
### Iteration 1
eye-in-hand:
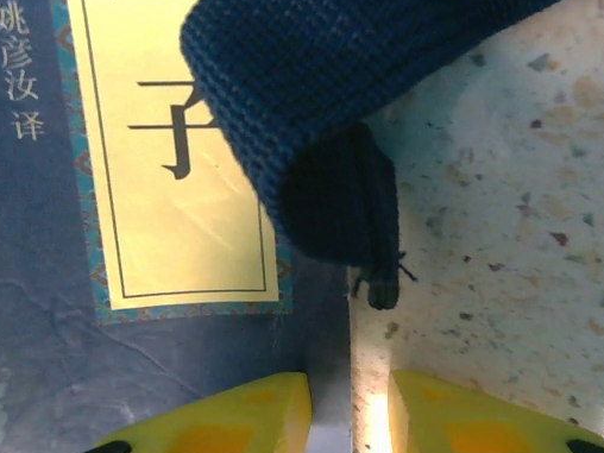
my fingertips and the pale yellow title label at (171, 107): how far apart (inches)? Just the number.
2.5

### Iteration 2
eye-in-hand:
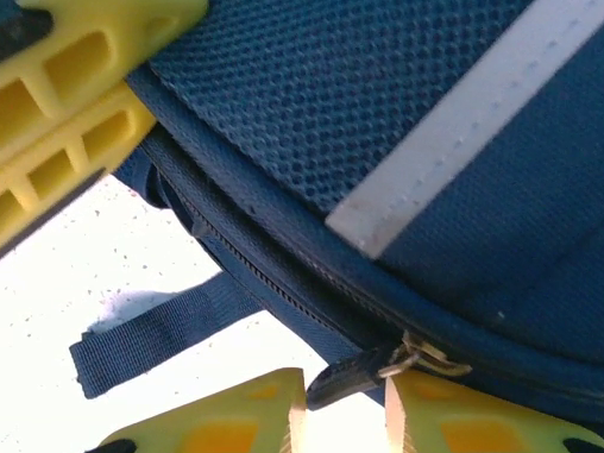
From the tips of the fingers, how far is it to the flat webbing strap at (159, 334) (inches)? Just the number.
5.6
